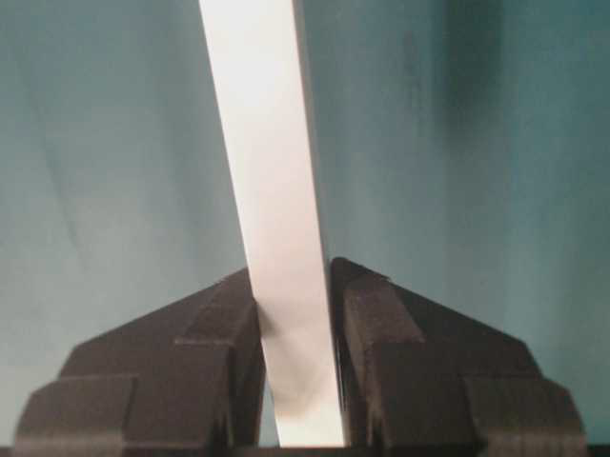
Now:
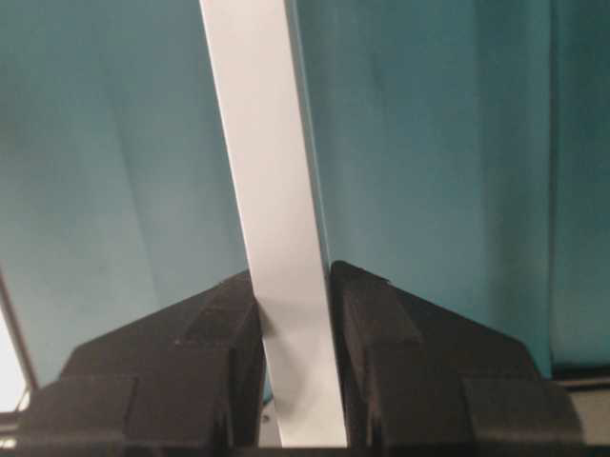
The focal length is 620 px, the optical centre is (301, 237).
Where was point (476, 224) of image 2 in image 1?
[542, 271]
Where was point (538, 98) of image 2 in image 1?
out of view
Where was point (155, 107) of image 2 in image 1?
[92, 100]
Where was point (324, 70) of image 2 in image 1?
[337, 53]
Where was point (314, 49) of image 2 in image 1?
[322, 21]
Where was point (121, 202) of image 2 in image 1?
[51, 228]
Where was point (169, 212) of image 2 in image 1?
[117, 244]
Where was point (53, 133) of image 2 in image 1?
out of view
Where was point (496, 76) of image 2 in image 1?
[592, 67]
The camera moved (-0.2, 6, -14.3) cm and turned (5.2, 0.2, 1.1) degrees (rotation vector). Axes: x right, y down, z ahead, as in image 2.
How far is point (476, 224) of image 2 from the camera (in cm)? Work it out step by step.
In image 1: (542, 271)
Lens distortion: small
Corrected for the turn = (542, 271) rotated by (-5.2, -0.2, -1.1) degrees = (543, 323)
Disparity in y = 323 - 224 = 99 px
Pixels from centre = 323 - 237 = 86 px
Depth = (focal length * move down - pixels from centre * move ahead) / disparity = (620 * 6 - 86 * (-14.3)) / 99 = (3720 - (-1229.8)) / 99 = 4949.8 / 99 = 50.0 cm
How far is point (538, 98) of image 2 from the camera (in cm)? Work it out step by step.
In image 1: out of view, so can't triangulate
Estimated depth: about 46.1 cm
